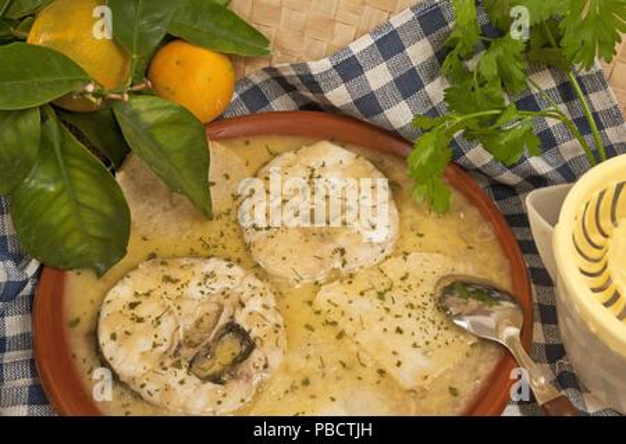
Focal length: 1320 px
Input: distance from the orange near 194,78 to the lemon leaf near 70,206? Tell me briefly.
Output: Straight-line distance, the orange near 194,78 to the lemon leaf near 70,206: 0.107 metres.
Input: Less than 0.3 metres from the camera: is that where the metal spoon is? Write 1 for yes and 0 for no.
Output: 0
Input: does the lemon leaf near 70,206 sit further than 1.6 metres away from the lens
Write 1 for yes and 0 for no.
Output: 0
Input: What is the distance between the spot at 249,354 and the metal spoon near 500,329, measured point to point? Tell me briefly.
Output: The distance from the spot at 249,354 to the metal spoon near 500,329 is 0.134 metres.
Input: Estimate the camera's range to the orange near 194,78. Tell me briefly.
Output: From the viewpoint of this photo, the orange near 194,78 is 0.756 metres away.
